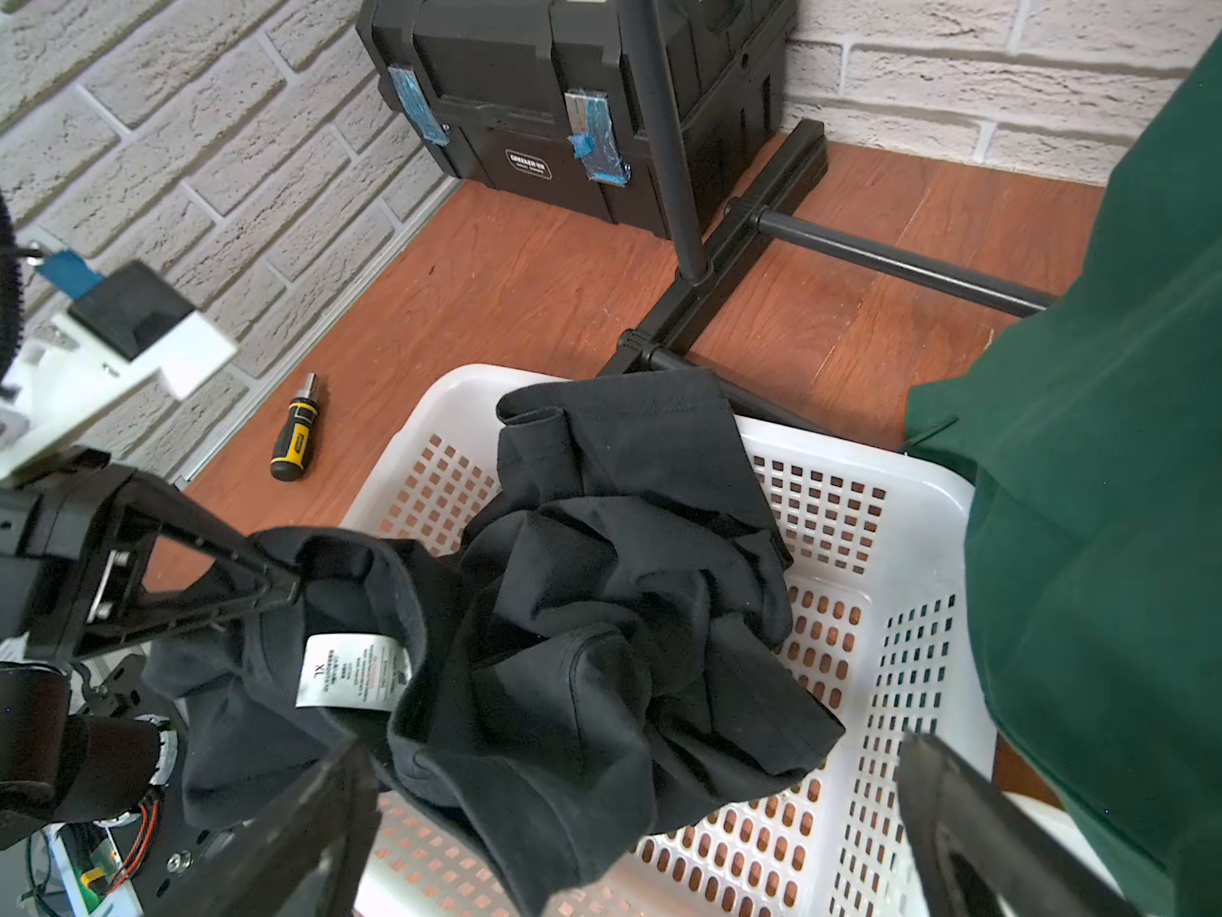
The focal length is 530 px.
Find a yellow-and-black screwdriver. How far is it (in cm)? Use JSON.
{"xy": [291, 451], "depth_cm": 50.8}
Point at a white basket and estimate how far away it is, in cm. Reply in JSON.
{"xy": [796, 870], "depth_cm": 27.7}
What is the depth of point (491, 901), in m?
0.263
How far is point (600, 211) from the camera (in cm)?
55.1
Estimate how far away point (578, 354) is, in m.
0.492
